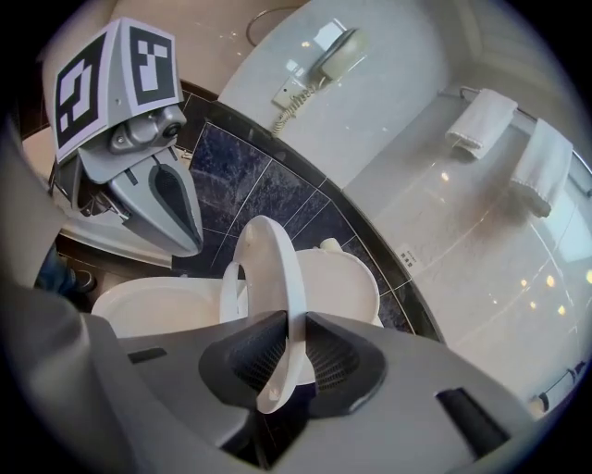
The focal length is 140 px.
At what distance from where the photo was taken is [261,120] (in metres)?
0.326

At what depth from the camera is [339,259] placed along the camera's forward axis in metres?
0.329

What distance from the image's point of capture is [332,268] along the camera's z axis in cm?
33.6

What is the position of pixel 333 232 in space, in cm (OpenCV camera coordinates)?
(15.7, -3.7, 59.8)

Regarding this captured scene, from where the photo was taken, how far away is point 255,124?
0.329 meters

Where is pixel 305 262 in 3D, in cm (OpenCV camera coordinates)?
(2.3, 5.8, 38.1)

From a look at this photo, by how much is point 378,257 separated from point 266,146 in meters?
0.515

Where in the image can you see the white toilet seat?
(277, 279)

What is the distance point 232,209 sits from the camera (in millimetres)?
536

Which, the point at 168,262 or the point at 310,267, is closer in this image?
the point at 310,267

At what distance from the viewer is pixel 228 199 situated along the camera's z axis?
0.495 m

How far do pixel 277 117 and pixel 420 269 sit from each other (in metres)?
0.611

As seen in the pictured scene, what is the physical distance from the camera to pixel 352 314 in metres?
0.268

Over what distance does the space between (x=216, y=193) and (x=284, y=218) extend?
0.315 m

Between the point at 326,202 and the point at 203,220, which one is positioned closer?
the point at 203,220

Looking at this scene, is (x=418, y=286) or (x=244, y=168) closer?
(x=418, y=286)

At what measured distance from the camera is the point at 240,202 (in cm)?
52.2

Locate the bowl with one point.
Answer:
(148, 296)

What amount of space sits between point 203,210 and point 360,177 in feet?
2.201

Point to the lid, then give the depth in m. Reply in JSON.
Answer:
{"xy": [342, 279], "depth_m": 0.314}
